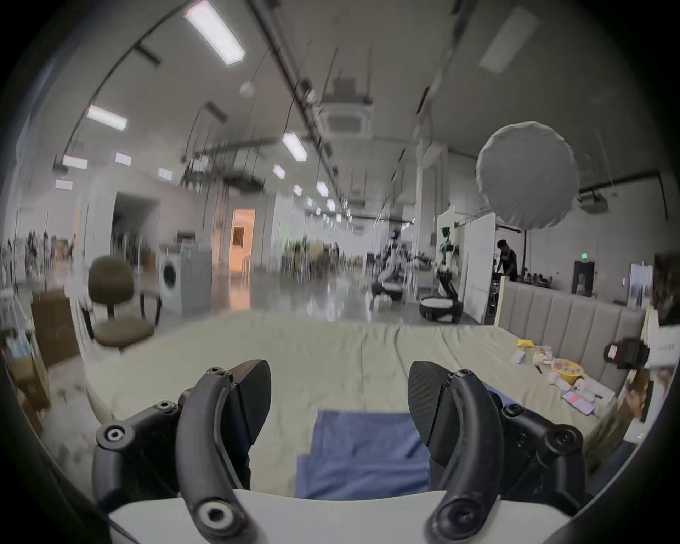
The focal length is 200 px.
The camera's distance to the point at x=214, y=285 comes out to 4.3 m.
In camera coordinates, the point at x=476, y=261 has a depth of 3.0 m.
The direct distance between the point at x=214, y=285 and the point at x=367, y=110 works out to 4.9 m.
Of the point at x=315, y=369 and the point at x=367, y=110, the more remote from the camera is the point at x=367, y=110.
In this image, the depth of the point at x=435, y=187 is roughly 5.9 m.
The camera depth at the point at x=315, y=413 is 0.5 m.
